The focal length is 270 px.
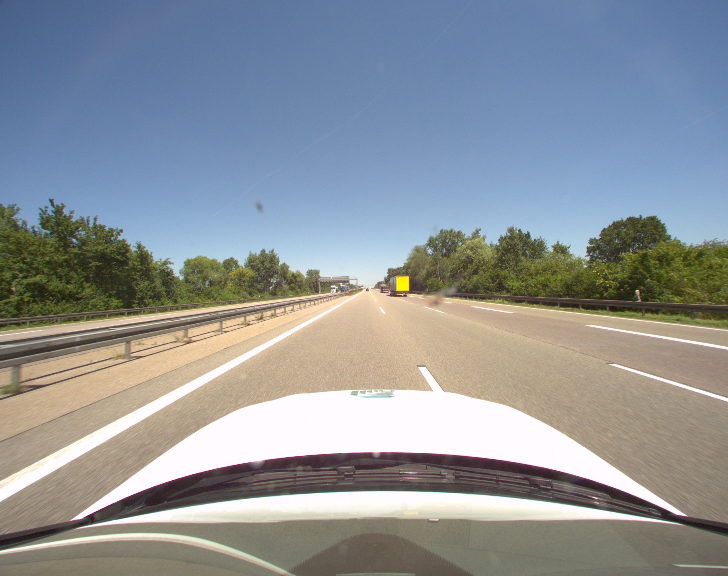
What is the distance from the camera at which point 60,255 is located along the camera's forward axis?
24542mm

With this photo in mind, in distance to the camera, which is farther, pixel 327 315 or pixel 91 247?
pixel 91 247

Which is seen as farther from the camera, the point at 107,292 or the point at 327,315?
the point at 107,292

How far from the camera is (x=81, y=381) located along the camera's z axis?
4.80 metres

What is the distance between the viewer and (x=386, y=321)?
12.7 m

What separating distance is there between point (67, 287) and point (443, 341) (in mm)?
34005

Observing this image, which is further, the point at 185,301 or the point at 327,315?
the point at 185,301

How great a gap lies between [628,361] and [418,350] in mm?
4162

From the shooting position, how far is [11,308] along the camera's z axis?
21088 millimetres

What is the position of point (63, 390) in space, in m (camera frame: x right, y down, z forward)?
(-4.84, 1.62, 4.31)

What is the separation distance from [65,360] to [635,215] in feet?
333

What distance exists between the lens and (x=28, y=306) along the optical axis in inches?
871

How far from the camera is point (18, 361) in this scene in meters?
4.12

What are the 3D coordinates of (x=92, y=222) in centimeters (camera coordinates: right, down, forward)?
(-2773, -634, 2735)

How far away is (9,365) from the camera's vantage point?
13.2 feet

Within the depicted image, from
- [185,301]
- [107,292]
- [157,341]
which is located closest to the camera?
[157,341]

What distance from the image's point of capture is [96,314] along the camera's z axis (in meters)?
24.8

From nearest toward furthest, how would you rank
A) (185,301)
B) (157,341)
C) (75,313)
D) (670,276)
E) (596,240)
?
1. (157,341)
2. (670,276)
3. (75,313)
4. (185,301)
5. (596,240)

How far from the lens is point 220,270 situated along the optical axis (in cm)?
7989

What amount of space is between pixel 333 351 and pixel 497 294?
30.4 m

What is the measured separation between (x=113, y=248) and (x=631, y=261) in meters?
44.3

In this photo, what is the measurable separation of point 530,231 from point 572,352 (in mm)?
74431

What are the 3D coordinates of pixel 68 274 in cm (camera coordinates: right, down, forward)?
(-2770, -110, 2513)
